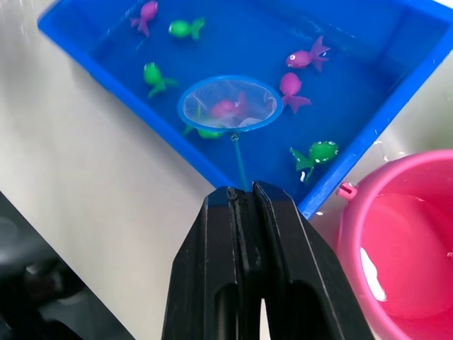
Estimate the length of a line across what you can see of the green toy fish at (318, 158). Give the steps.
True size ≈ 3.5 cm
Edge pixels: (296, 165), (338, 152)
Apparent size = √((338 − 296)² + (165 − 152)²) = 44 px
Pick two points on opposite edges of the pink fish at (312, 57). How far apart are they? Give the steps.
True size ≈ 3.4 cm
Edge pixels: (297, 67), (329, 48)
Apparent size = √((329 − 297)² + (67 − 48)²) = 37 px
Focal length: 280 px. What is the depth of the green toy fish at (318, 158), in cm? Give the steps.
Distance = focal length × true size / apparent size = 280 × 3.5 / 44 = 22.3 cm
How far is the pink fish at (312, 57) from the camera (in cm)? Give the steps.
Distance = focal length × true size / apparent size = 280 × 3.4 / 37 = 25.7 cm
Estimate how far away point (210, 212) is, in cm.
6.9
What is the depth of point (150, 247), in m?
0.256
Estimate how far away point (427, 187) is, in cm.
19.4
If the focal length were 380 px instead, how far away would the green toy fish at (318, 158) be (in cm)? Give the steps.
Distance = focal length × true size / apparent size = 380 × 3.5 / 44 = 30.2 cm
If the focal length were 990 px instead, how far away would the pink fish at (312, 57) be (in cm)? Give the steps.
Distance = focal length × true size / apparent size = 990 × 3.4 / 37 = 91.0 cm
